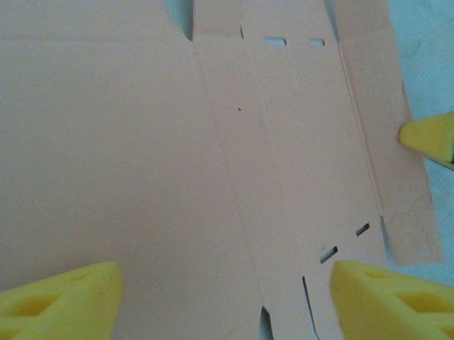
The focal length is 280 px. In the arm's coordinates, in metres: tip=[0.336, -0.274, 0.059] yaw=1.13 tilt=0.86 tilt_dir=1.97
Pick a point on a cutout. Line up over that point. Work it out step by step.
Cutout: pixel (333, 251)
Going straight down, the gripper lands at: (169, 259)
Offset right in the image ≈ 0.125 m
Offset up in the image ≈ -0.007 m (as if seen from straight overhead; perspective puts the point's pixel above the landing spot)
Image right, in the arm's axes = (cos(yaw), sin(yaw)) = (cos(1.13), sin(1.13)) = (0.427, 0.904)
Image up, in the arm's axes = (-sin(yaw), cos(yaw)) = (-0.904, 0.427)
Move = offset right × image right + offset up × image up = 0.125 × (0.427, 0.904) + (-0.007) × (-0.904, 0.427) = (0.060, 0.110) m
Target = tip + move = (0.336, -0.274) + (0.060, 0.110) = (0.396, -0.164) m
Distance to move = √(0.060² + 0.110²) = 0.125 m
Lined up to begin with (within 0.02 m)? 0.125 ≥ 0.02, so no
